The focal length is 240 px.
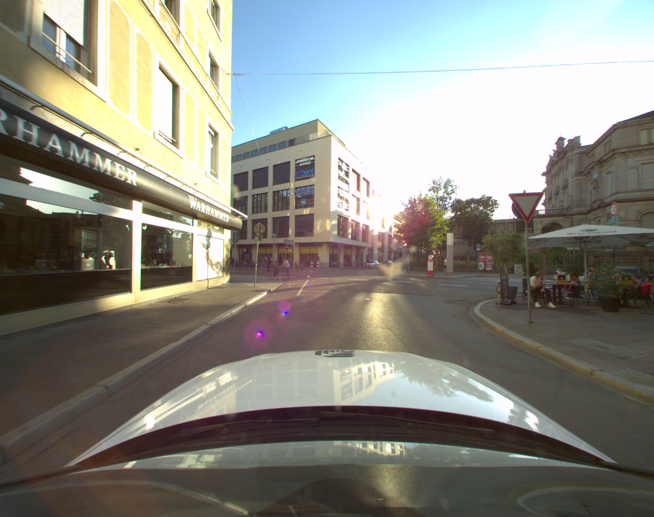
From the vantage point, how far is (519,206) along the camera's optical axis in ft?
19.6

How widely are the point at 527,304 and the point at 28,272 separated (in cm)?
1338

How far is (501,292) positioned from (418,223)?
993 inches

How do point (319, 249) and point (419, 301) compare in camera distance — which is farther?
point (319, 249)

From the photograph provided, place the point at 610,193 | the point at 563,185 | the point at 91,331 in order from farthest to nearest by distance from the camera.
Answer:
the point at 563,185 → the point at 610,193 → the point at 91,331

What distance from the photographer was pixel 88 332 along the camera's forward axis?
183 inches

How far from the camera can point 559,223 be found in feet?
123

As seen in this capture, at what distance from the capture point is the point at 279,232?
69.3 metres

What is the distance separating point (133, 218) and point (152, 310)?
2.54 metres

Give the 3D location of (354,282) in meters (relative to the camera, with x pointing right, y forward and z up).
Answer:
(1.40, 14.80, -1.54)

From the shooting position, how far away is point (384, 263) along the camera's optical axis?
51.2 meters

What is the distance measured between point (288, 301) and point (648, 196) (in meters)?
39.2

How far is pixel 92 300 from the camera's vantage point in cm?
562

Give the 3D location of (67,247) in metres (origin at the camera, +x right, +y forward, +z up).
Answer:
(-10.13, 9.37, 0.37)

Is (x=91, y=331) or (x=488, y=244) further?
(x=488, y=244)

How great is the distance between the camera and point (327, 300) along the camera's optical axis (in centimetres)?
891

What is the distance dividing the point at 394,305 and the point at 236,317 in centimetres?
498

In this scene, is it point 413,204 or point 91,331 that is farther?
point 413,204

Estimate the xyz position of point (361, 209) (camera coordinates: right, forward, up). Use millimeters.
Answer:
(5576, 45274, 8730)

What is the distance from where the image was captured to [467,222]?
64083mm

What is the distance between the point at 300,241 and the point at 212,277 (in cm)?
2644

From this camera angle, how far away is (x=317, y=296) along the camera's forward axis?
9.96 metres

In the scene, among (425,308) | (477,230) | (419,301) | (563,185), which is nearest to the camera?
(425,308)
